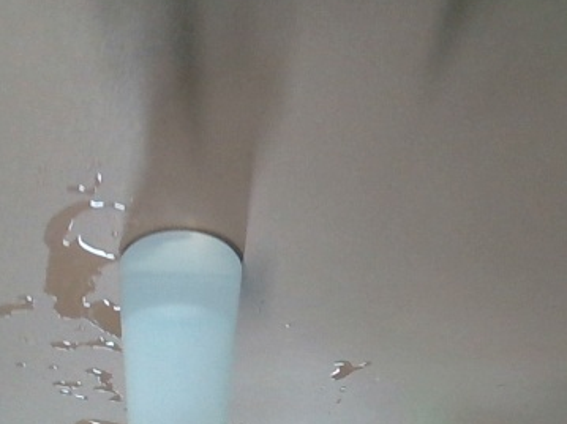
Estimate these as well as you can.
Q: Does the point at column 289, row 325 or the point at column 499, row 104 sit farther from the camera?
A: point at column 289, row 325
Q: distance from camera to the spot at column 176, row 369 in cm? Digits only.
A: 29.3
Q: Between the point at column 202, row 323 and the spot at column 176, row 369, what's the distance in cm? Digits only.
A: 2.8
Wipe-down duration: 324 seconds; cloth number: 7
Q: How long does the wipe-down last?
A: 324 seconds
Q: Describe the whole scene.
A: A pale bluish, rounded object rests on a plain grey-brown surface, extending past the bottom edge of the picture. Small puddles and drops of clear liquid lie on the surface, mostly to the left of it. Soft, dark shadows fall across the upper part of the view.
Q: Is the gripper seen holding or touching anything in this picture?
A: No gripper fingers are visible, so no grip or contact can be seen.
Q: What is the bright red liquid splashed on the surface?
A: It isn't red; it looks clear, like water.
